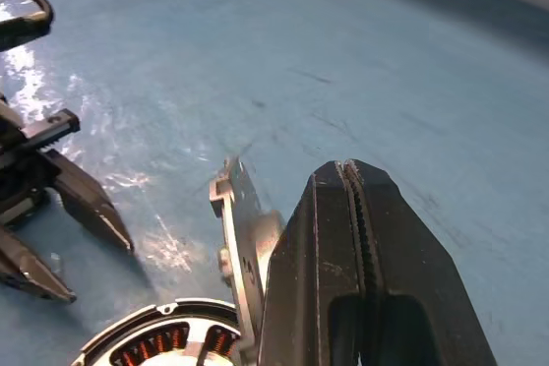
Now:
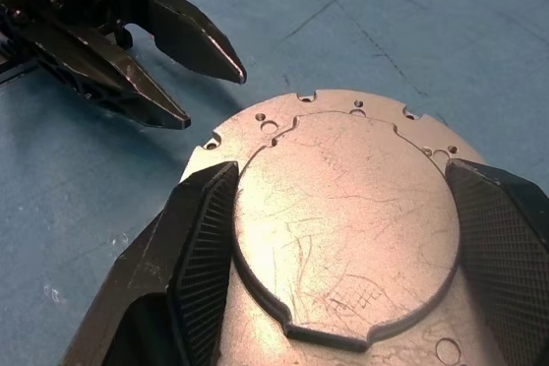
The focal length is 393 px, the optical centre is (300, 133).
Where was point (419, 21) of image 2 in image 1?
hidden
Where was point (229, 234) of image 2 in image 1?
out of view
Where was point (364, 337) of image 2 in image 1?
out of view
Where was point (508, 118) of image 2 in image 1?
hidden
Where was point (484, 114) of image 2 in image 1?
hidden
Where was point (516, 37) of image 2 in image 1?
hidden
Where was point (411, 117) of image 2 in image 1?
hidden
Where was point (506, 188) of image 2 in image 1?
on the gripper
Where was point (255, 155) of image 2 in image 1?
out of view
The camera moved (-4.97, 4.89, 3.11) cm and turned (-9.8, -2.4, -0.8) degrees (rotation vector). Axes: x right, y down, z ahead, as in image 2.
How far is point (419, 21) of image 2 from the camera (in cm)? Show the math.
In image 1: hidden, so can't triangulate
Estimated depth: about 23.3 cm
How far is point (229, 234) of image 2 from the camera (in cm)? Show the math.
In image 1: out of view, so can't triangulate
Estimated depth: about 9.2 cm
